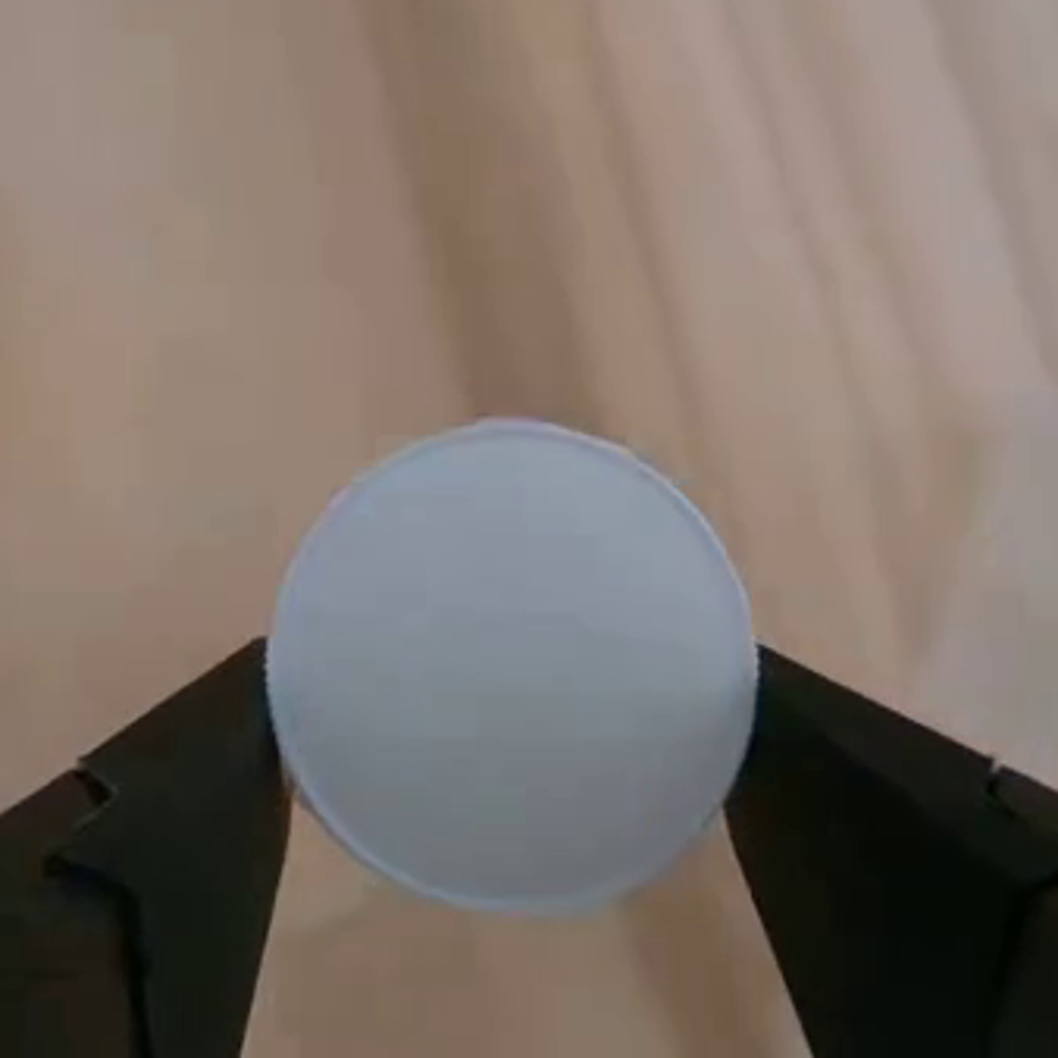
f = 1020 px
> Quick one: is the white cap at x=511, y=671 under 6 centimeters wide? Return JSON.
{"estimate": true}
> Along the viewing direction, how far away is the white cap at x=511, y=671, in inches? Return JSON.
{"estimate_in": 3.7}
